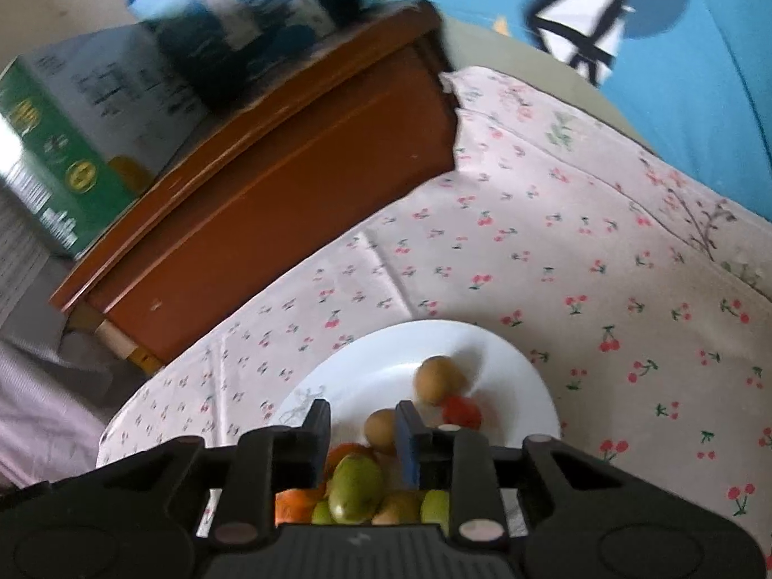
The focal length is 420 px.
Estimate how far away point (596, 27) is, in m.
0.129
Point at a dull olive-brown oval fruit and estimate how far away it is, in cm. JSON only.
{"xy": [440, 379], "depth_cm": 22.5}
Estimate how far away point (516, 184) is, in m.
0.313
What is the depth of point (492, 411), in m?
0.212
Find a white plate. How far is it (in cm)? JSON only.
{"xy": [368, 376], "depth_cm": 27.8}
